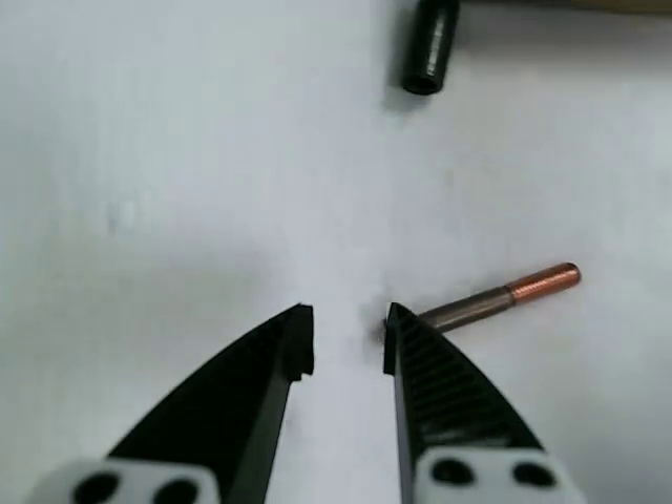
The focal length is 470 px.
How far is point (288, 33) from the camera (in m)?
0.204
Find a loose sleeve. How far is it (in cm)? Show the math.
Pixel: (432, 47)
Edges: (408, 41), (450, 50)
Apparent span = √((450 - 408)² + (50 - 41)²) = 43 px
Physical span ≈ 1.7 cm
Distance from the camera = focal length × physical span / apparent span = 470 × 1.7 / 43 = 18.6 cm
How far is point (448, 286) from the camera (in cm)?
18.5
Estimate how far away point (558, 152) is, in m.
0.190
